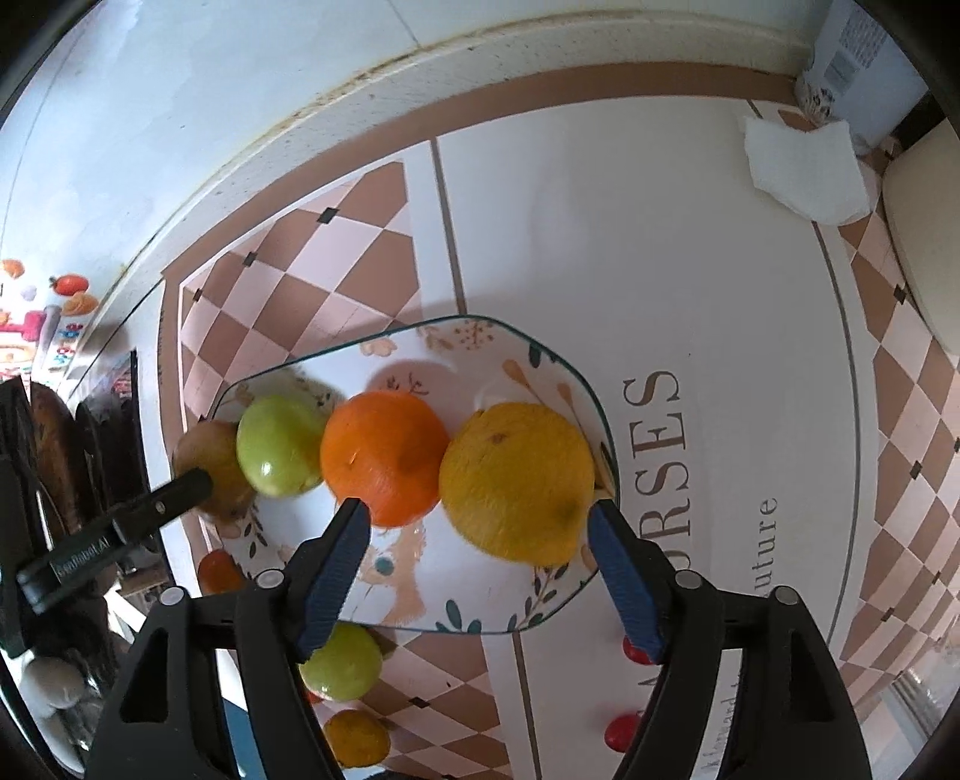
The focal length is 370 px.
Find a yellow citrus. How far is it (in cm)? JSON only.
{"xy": [518, 483], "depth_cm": 12.0}
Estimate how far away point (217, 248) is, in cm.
25.3
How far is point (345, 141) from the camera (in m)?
0.21
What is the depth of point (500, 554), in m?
0.13
